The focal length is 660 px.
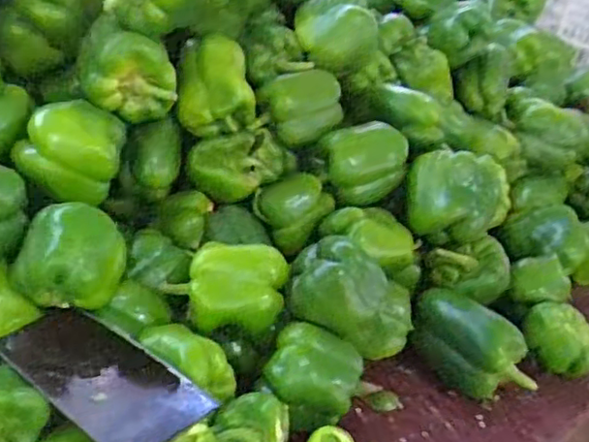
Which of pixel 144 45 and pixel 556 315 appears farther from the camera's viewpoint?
pixel 556 315

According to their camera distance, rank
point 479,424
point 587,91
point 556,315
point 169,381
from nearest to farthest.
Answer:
1. point 169,381
2. point 479,424
3. point 556,315
4. point 587,91

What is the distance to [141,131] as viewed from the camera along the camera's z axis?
711mm

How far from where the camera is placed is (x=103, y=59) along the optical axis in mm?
632

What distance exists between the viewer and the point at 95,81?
0.646 m

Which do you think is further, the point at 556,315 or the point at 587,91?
the point at 587,91

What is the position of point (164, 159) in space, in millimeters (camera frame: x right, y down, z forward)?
(-141, -67, 705)

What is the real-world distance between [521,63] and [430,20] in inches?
11.80

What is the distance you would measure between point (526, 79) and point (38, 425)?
3.353ft

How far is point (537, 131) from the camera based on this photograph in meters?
0.965

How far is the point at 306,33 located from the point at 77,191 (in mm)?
339

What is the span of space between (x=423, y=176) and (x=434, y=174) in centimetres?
1.3

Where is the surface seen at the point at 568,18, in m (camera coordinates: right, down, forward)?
(0.591, -0.437, 1.436)

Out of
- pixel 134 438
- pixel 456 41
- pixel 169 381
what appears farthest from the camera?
pixel 456 41

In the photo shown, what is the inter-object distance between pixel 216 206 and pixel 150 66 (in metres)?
0.174

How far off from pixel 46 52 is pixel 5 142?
0.185m

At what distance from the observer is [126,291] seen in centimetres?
63.2

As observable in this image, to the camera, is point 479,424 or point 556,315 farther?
point 556,315

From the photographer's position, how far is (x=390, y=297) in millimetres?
683

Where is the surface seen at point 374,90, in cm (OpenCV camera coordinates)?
(10.2, -16.6, 83.8)

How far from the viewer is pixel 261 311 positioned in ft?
2.007

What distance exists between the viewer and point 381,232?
27.16 inches

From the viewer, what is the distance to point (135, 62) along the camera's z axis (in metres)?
0.633
